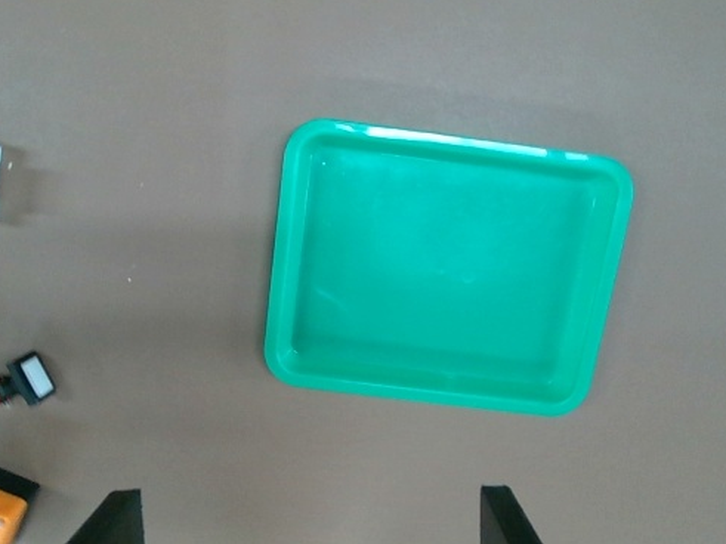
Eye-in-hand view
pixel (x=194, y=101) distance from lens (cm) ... 54.6
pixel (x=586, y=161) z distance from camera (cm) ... 54.6
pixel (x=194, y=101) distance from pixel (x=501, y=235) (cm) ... 32.7
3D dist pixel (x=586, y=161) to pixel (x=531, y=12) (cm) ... 14.7
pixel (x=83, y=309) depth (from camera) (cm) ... 58.3
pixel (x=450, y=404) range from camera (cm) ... 60.7
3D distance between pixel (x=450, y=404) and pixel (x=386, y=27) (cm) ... 38.1
